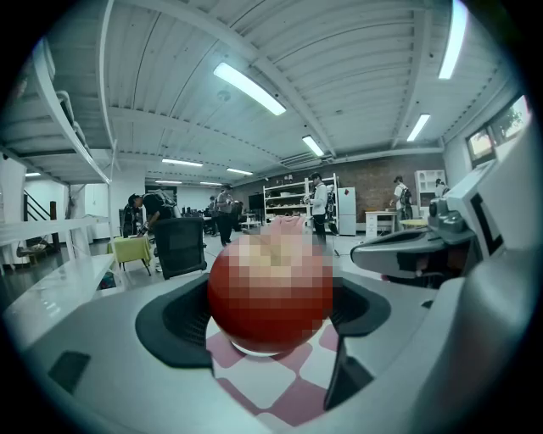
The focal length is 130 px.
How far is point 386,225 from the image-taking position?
339.3 cm

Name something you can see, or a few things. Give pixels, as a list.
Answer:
- apple (269,292)

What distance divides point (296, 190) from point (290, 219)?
3161mm

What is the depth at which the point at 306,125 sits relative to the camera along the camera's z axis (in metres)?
2.525

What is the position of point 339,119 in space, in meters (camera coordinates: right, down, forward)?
(1.543, -2.135, 2.294)

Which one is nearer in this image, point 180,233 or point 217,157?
point 180,233

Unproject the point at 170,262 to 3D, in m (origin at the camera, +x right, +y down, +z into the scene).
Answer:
(-0.990, 0.472, 1.016)

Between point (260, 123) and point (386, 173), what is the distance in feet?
14.334

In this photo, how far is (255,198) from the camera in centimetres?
602.6

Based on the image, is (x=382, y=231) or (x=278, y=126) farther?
(x=382, y=231)

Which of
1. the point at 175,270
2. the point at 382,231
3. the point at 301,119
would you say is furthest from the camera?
the point at 382,231

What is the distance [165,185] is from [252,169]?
3.869 m

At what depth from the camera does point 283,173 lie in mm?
5395

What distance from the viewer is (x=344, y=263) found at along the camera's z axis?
200.0 centimetres

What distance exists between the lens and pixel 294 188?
5.062 metres

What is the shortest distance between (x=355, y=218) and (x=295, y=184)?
2436mm

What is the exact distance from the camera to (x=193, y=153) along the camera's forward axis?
11.074ft

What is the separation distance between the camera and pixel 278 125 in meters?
2.578
